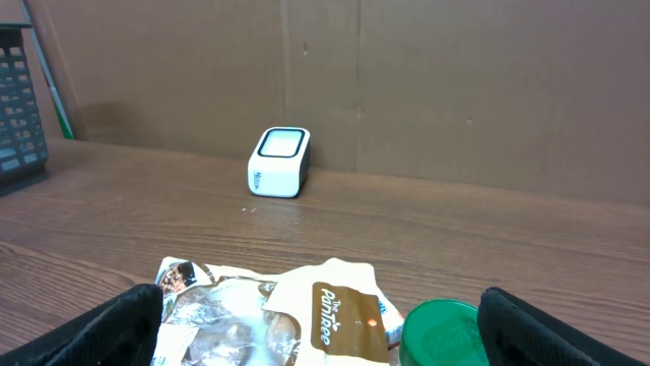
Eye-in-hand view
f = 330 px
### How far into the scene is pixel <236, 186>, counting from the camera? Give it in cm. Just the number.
60.3

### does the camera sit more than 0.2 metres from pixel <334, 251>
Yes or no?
Yes

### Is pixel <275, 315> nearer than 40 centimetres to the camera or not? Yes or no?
Yes

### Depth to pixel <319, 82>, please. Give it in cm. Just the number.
61.3

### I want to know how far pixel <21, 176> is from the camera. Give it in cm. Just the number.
60.6

